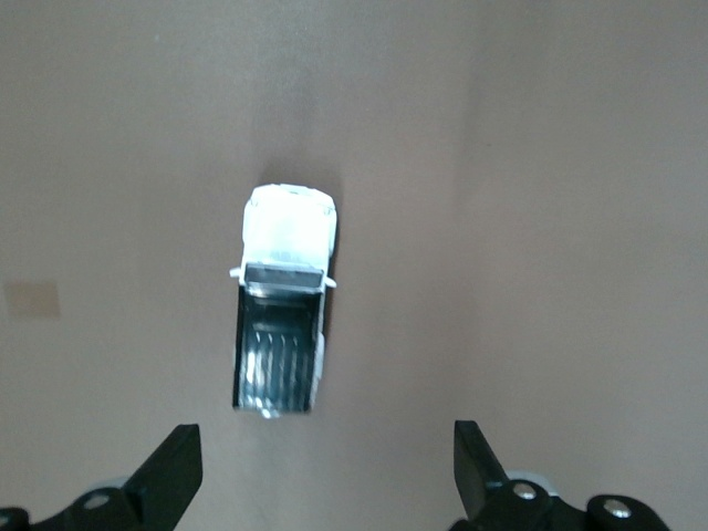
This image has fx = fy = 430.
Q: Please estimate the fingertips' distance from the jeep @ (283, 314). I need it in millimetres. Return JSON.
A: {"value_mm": 78}
